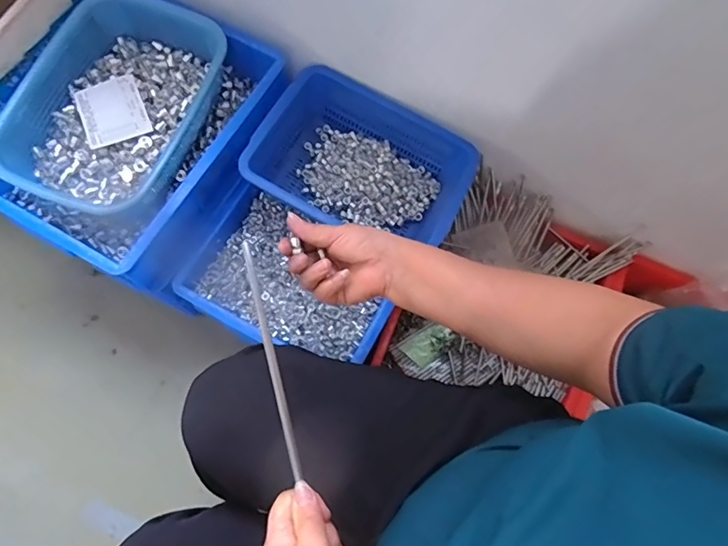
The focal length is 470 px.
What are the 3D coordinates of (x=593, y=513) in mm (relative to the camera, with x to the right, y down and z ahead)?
(102, 107, 214)

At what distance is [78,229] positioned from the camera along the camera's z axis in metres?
0.692

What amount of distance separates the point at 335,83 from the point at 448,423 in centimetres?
53.4

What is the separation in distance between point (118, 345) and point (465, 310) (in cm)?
71.1

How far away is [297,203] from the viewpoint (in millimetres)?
662

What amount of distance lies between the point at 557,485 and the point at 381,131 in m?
0.641

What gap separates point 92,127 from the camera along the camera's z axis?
66.6 cm

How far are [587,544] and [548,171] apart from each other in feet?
2.128

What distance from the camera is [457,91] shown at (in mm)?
712

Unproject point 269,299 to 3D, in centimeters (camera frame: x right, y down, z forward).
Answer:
(-14.7, 4.2, 73.2)

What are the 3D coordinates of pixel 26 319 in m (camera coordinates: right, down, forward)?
(-0.638, 0.088, 0.867)

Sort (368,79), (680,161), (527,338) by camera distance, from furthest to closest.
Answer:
(368,79) > (680,161) > (527,338)

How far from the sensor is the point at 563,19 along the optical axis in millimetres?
523

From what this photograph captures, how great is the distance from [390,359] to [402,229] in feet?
0.711

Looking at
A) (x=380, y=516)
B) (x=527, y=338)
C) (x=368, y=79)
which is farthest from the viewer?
(x=368, y=79)

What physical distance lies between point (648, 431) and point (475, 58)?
1.855 ft

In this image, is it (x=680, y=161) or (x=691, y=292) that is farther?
(x=691, y=292)

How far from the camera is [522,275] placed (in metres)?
0.439

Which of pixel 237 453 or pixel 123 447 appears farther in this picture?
pixel 123 447

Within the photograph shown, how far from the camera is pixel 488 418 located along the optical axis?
1.619ft

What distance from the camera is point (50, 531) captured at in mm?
782

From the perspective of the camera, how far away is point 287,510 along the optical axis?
1.230 ft
